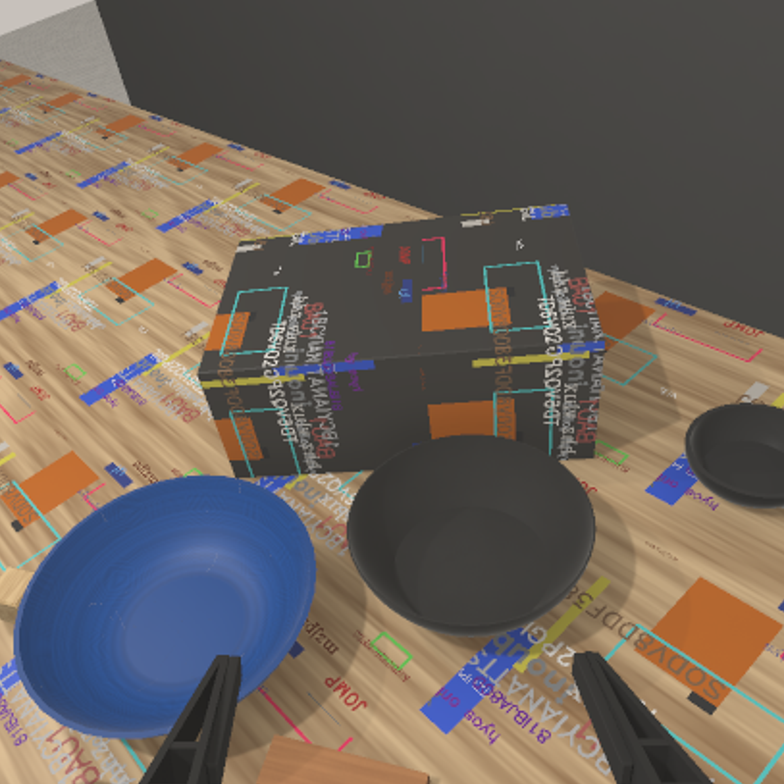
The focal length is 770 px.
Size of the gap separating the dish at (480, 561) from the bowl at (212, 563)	1.8 cm
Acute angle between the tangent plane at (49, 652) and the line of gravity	38 deg
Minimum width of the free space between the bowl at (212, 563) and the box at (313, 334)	3.3 cm
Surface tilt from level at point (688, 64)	90 deg
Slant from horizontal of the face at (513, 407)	90 deg
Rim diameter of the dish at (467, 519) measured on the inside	12.2 cm
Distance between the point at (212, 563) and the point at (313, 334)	14.5 cm
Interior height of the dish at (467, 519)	3.9 cm
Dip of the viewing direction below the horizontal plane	41 deg
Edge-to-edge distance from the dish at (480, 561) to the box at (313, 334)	1.4 cm
